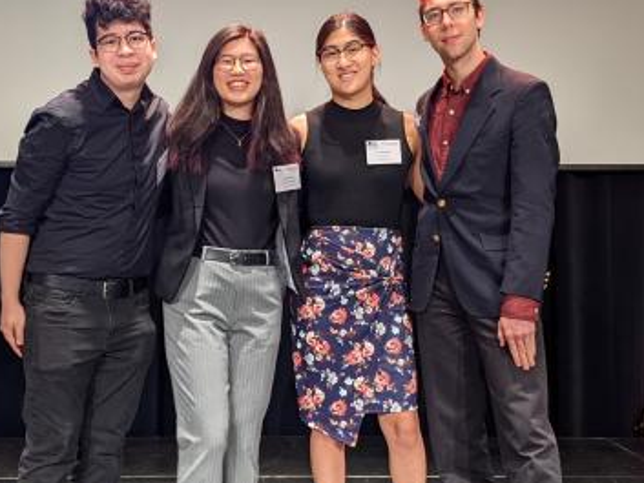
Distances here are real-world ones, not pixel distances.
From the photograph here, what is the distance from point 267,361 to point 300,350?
0.12 meters

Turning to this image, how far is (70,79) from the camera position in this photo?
4328 millimetres

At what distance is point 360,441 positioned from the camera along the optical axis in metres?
4.57

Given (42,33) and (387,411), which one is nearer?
(387,411)

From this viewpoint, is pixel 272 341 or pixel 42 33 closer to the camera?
pixel 272 341

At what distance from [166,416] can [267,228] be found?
269cm

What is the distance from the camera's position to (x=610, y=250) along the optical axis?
4.69 m

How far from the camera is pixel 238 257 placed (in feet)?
7.10

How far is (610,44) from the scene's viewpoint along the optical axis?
4.49 m

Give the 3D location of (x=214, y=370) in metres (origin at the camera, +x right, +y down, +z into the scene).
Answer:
(-0.24, 0.29, 2.16)

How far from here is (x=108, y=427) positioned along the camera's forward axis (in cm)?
221

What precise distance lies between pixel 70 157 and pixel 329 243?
631 mm

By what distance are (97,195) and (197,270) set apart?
0.29 meters

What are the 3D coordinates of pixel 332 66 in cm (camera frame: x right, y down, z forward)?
(3, -42, 226)

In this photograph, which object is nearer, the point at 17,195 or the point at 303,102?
the point at 17,195

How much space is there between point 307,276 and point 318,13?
2.41 meters

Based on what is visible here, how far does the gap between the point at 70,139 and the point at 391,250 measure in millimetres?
791

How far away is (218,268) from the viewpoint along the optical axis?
2158mm

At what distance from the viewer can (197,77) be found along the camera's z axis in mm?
2196

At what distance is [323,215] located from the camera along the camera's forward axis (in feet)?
7.50

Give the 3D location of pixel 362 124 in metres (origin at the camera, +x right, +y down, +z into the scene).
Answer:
(0.10, -0.28, 2.31)
